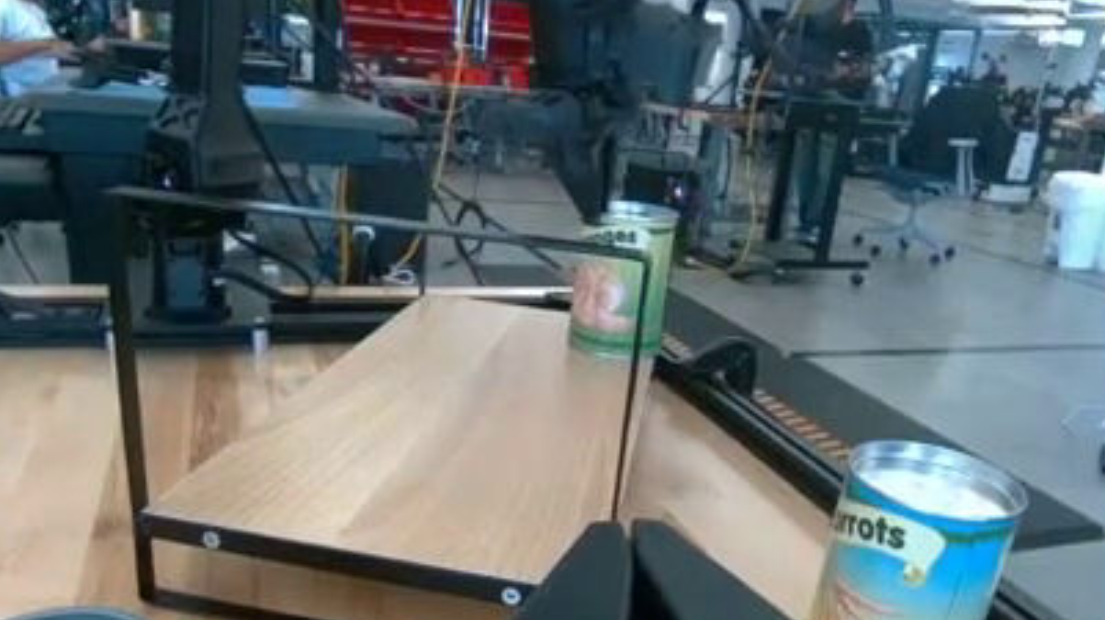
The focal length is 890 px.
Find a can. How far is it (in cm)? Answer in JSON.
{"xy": [930, 505], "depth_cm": 33.3}
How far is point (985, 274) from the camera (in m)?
4.629
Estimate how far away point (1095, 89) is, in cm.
448.7
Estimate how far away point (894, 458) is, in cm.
36.6
